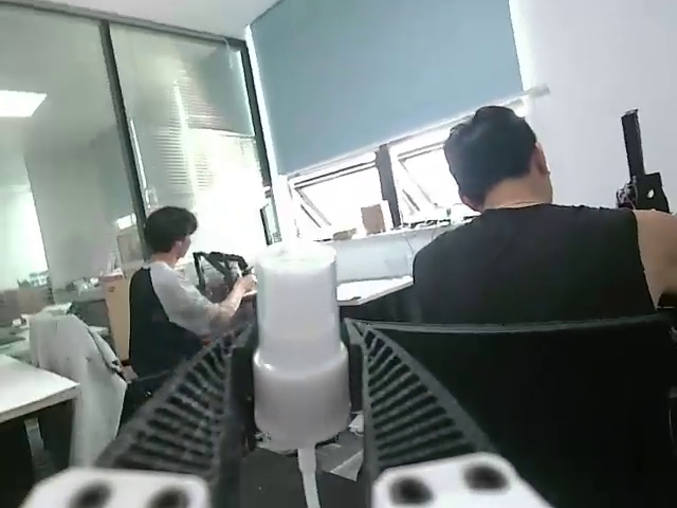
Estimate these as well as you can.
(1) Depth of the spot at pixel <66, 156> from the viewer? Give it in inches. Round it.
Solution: 106 inches.
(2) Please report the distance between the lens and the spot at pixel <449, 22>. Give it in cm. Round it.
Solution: 231 centimetres.
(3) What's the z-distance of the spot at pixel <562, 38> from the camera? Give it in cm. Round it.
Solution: 201 centimetres.
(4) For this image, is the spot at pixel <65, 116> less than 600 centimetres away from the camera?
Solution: Yep.
